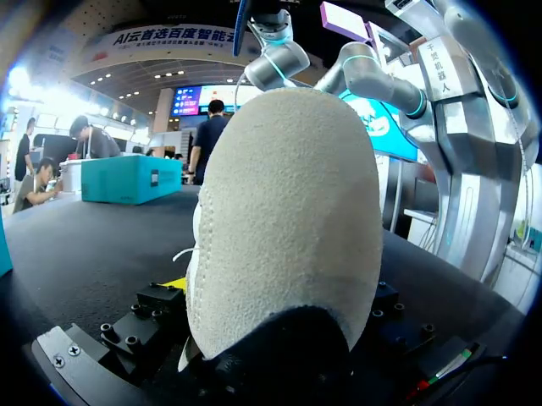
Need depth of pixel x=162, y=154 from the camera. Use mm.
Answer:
5575 mm.
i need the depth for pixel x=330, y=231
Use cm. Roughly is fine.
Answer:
5 cm.
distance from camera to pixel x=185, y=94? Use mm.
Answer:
5818 mm.
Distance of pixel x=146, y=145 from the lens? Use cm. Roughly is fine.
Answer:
564 cm.
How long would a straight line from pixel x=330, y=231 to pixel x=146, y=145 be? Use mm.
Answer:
7881 mm.
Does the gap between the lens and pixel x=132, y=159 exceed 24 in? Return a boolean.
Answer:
False
